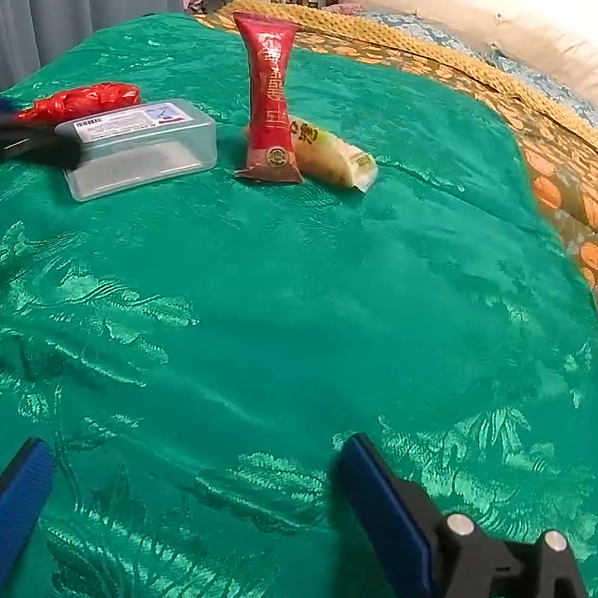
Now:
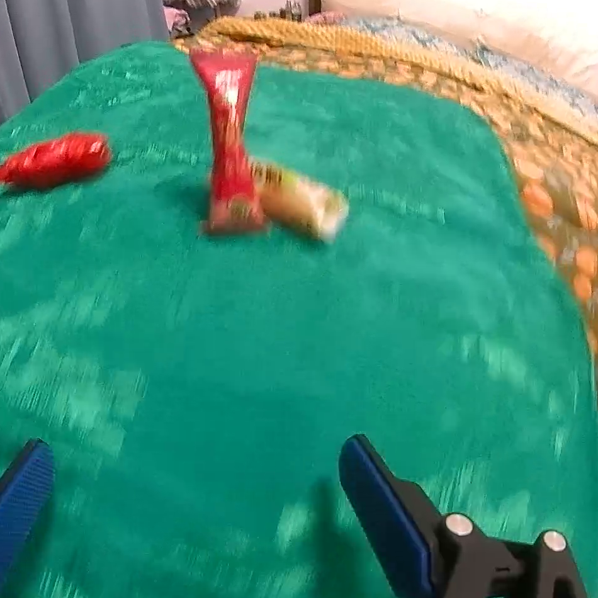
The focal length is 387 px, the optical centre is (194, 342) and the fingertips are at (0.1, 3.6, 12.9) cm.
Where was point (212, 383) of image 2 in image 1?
[253, 314]
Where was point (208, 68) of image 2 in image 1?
[251, 28]
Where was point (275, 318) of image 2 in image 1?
[309, 259]
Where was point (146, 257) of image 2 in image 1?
[180, 199]
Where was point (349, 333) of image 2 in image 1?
[380, 280]
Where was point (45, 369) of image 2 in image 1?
[78, 292]
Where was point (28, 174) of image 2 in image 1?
[58, 116]
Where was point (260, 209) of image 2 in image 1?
[296, 160]
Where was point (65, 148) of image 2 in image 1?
[97, 95]
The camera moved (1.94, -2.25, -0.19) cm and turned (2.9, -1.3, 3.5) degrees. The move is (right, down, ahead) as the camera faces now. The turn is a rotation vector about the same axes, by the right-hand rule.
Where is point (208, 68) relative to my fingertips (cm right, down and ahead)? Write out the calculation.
In image 1: (251, 28)
Lens distortion: too large to triangulate
Estimated depth: about 19.5 cm
Right of the camera: about 0.9 cm
Down from the camera: about -16.8 cm
Offset = (right, down, depth) - fingertips = (0.9, -16.8, 19.5) - (0.1, 3.6, 12.9) = (0.8, -20.4, 6.6) cm
Is that point where the fingertips would close? no
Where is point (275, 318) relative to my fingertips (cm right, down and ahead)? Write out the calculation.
In image 1: (309, 259)
Lens distortion: too large to triangulate
Estimated depth: about 17.5 cm
Right of the camera = (x - centre x) * depth / focal length = (275 - 194) * 17.5 / 387 = 3.7 cm
Down from the camera = (y - centre y) * depth / focal length = (318 - 342) * 17.5 / 387 = -1.1 cm
Offset = (right, down, depth) - fingertips = (3.7, -1.1, 17.5) - (0.1, 3.6, 12.9) = (3.6, -4.7, 4.6) cm
Is that point where the fingertips would close? no
